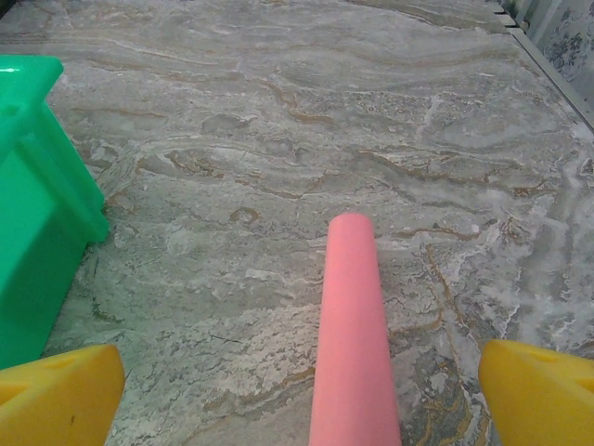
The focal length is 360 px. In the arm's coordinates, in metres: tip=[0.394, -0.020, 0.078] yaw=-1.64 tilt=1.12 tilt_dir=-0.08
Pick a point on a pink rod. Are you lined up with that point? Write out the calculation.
Pink rod: at (353, 325)
Where the gripper would land if it went straight down: (299, 411)
Error right in the picture ≈ 0.020 m
Error up in the picture ≈ 0.023 m
Picture right, in the arm's axes = (cos(yaw), sin(yaw)) = (cos(-1.64), sin(-1.64)) = (-0.069, -0.998)
Picture up, in the arm's axes = (-sin(yaw), cos(yaw)) = (0.998, -0.069)
Move = error right × picture right + error up × picture up = 0.020 × (-0.069, -0.998) + 0.023 × (0.998, -0.069) = (0.022, -0.022) m
Target = tip + move = (0.394, -0.020) + (0.022, -0.022) = (0.416, -0.042) m
Distance to move = √(0.022² + (-0.022)²) = 0.031 m
Lined up (within 0.02 m)? 0.031 ≥ 0.02, so no
